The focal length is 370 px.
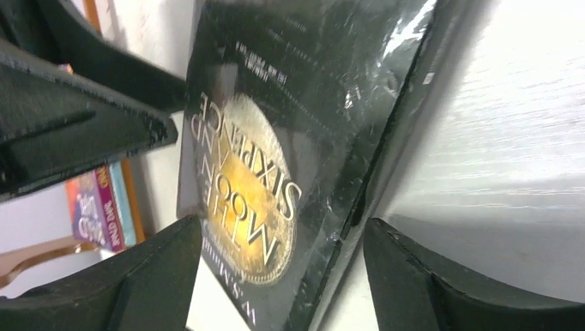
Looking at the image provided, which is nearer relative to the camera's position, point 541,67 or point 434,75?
point 541,67

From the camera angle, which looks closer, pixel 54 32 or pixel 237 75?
pixel 237 75

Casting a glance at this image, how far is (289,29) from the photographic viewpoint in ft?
0.498

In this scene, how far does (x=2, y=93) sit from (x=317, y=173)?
0.443 feet

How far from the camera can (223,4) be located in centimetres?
19.1

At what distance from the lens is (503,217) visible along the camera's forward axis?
0.117 metres

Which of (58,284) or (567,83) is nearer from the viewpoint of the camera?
(58,284)

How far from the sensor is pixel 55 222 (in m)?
0.541

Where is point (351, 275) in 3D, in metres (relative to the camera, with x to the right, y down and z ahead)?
(0.028, 0.053, 0.176)

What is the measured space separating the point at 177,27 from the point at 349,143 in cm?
19.8

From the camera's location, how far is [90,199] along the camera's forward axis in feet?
1.275

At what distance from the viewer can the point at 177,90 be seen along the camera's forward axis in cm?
25.6

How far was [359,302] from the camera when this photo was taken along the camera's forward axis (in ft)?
0.572

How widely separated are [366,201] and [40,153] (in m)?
0.142

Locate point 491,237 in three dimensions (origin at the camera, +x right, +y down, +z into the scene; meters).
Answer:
(0.065, 0.024, 0.121)

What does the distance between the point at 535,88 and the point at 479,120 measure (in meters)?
0.018

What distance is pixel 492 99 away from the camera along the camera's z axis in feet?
0.373

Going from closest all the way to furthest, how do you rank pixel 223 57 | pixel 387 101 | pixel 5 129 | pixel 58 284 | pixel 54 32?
1. pixel 58 284
2. pixel 387 101
3. pixel 5 129
4. pixel 223 57
5. pixel 54 32

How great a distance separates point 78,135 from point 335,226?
119mm

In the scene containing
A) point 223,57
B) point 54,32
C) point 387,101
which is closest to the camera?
point 387,101

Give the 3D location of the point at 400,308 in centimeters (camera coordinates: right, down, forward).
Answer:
(3.0, 3.9, 10.1)

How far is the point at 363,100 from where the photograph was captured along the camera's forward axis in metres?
0.129
